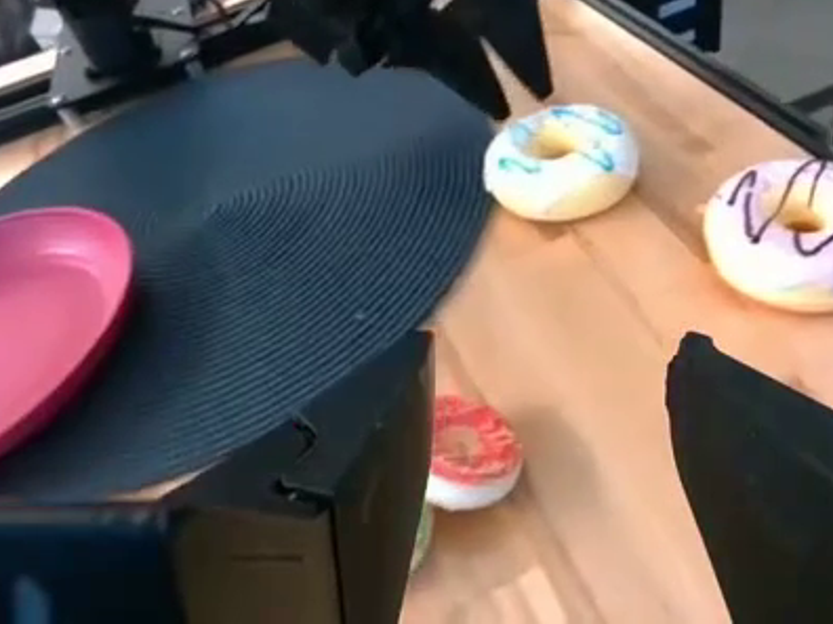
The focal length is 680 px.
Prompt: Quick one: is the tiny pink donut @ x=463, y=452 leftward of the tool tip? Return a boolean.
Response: True

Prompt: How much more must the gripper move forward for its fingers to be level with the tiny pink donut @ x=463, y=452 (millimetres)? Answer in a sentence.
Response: For the fingertips to be even with the tiny pink donut @ x=463, y=452, the arm must advance 115 mm.

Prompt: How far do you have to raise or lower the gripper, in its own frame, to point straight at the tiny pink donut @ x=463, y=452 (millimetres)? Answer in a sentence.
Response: The up/down offset of the tiny pink donut @ x=463, y=452 from the tool axis, in the gripper frame, is 101 mm down.

